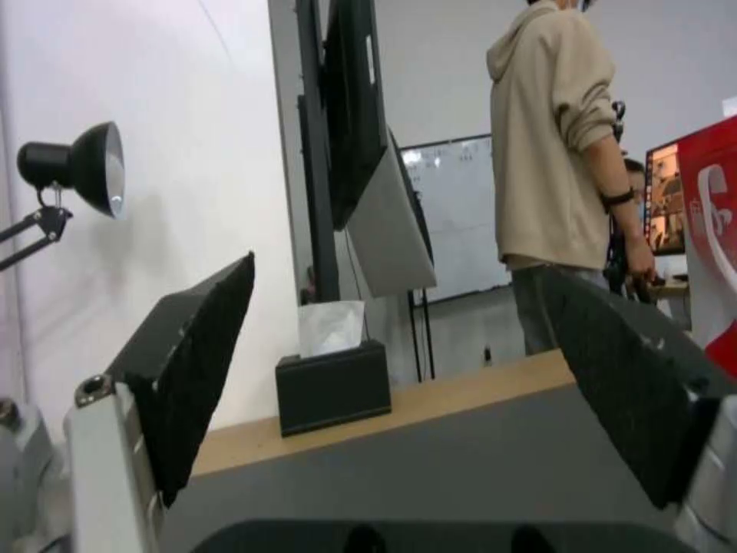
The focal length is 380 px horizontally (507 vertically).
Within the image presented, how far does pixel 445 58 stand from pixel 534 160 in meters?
2.283

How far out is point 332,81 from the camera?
3.442 feet

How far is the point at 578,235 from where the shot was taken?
114.1cm

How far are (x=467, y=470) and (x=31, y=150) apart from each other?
75.4 cm

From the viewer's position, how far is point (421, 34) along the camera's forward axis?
10.425 ft

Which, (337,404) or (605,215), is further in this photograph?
(605,215)

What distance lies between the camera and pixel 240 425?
773 mm

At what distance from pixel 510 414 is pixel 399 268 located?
1.424m

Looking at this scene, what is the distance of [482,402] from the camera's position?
63.7 centimetres

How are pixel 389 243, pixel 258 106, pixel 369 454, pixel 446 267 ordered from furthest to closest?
pixel 446 267
pixel 389 243
pixel 258 106
pixel 369 454

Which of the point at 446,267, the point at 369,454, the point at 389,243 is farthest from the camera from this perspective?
the point at 446,267

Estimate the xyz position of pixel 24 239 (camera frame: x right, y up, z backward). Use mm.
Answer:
(-691, 61, -737)

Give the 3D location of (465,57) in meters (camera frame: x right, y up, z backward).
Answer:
(0.839, 1.443, -3.208)

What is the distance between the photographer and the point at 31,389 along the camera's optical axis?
73.9 centimetres

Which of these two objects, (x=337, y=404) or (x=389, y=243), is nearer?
(x=337, y=404)

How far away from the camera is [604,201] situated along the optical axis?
114.9cm

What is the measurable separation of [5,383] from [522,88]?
1449 millimetres

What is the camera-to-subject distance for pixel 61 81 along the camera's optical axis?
0.769 metres

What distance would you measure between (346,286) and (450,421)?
2.350 metres

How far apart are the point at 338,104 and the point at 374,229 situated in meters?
0.984

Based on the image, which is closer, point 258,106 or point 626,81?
point 258,106

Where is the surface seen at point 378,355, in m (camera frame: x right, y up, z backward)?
(0.019, -0.103, -0.675)

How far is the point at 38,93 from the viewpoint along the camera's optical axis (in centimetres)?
76.2
